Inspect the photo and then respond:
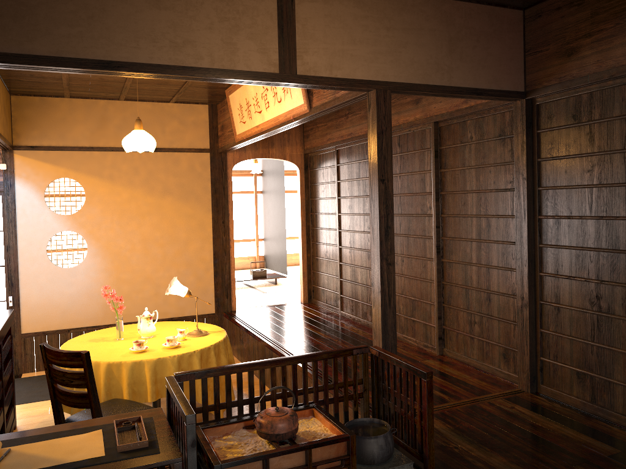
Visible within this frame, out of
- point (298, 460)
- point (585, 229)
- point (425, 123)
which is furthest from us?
point (425, 123)

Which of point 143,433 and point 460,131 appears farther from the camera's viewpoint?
point 460,131

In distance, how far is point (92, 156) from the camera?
6179 millimetres

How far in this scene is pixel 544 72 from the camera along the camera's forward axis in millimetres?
3499

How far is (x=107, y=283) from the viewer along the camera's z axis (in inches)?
247

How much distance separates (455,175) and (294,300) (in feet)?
12.2

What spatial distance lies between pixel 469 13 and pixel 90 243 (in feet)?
15.6

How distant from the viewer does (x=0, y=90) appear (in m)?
5.11

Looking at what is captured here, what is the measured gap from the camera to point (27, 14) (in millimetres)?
2466

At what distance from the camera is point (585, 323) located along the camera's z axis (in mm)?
3363

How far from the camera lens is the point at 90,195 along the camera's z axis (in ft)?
20.3

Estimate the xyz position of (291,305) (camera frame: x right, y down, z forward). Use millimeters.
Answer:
(-279, 1142, 7174)

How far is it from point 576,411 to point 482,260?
4.11 ft

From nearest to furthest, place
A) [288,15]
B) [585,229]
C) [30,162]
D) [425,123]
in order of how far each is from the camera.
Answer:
[288,15]
[585,229]
[425,123]
[30,162]

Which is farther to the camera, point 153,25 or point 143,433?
point 153,25

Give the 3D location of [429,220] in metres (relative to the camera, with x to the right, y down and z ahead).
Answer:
(1.02, 0.02, 4.74)

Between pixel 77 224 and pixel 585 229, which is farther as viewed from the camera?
pixel 77 224

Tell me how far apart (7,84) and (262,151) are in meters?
2.91

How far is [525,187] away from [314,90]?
5.39 ft

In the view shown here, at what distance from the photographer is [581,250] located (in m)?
3.35

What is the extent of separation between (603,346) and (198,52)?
2860mm

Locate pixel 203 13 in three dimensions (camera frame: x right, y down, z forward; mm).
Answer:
(-561, -1056, 2787)

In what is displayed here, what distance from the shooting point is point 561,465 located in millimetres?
2690
